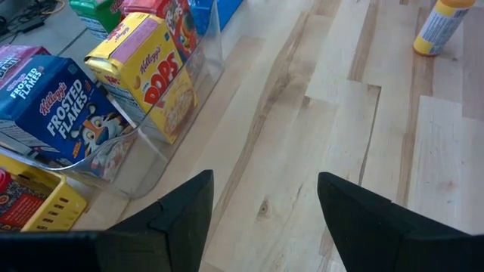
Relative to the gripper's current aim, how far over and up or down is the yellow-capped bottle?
Right 231 millimeters, up 82 millimeters.

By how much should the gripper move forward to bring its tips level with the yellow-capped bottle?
226 millimeters.

